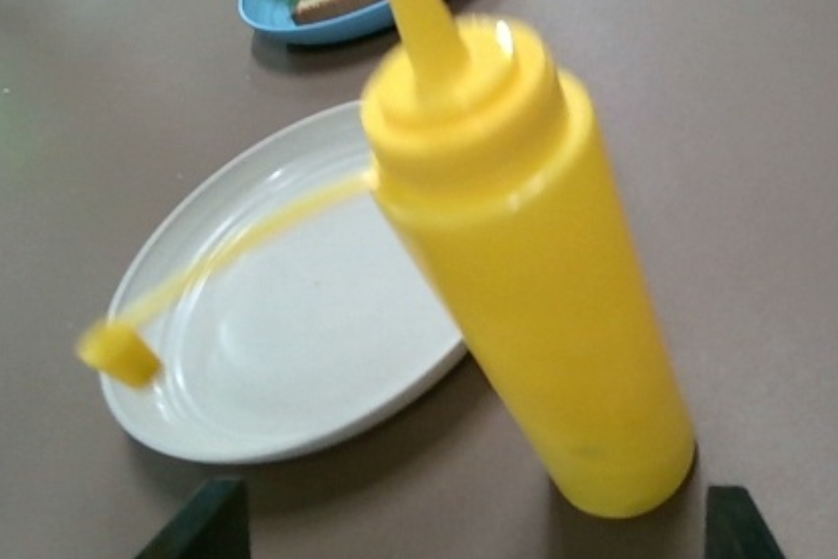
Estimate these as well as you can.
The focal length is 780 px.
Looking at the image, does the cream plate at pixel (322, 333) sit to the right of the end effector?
no
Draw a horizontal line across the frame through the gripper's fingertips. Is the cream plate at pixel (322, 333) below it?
no
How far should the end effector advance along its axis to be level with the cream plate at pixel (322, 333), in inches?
6.4 in
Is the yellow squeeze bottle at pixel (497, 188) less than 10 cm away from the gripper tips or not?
yes
